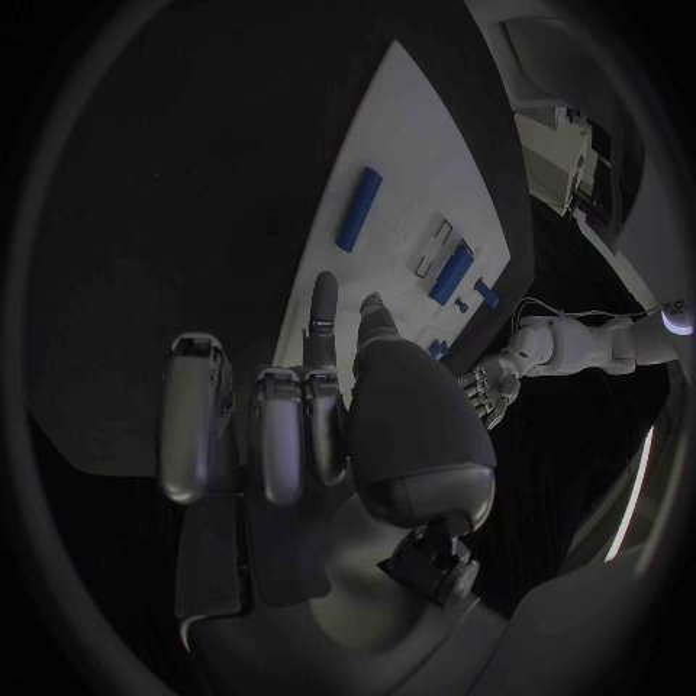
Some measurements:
The camera is separated from the point at (x=450, y=261) by 0.19 meters.
From the lens, the point at (x=358, y=274) is about 0.18 meters away.
The camera is separated from the point at (x=424, y=321) by 0.28 meters.
The point at (x=219, y=166) sits 0.08 meters from the camera.
From the camera's viewpoint, the farther of the point at (x=412, y=287) and the point at (x=480, y=289) is the point at (x=480, y=289).
